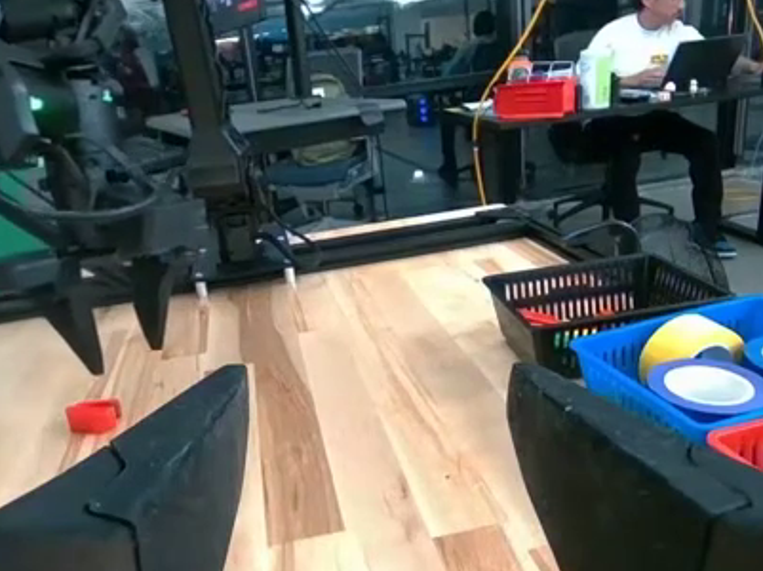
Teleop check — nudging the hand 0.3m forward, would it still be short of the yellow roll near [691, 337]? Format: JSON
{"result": false}
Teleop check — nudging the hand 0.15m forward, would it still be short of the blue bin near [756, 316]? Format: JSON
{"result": true}
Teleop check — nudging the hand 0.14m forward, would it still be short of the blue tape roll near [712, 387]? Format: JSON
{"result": true}
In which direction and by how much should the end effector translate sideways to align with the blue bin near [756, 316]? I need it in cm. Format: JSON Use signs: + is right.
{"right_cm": 28.1}
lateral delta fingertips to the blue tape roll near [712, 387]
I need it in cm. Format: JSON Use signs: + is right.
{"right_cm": 20.2}
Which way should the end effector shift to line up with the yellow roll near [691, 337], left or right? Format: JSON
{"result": "right"}
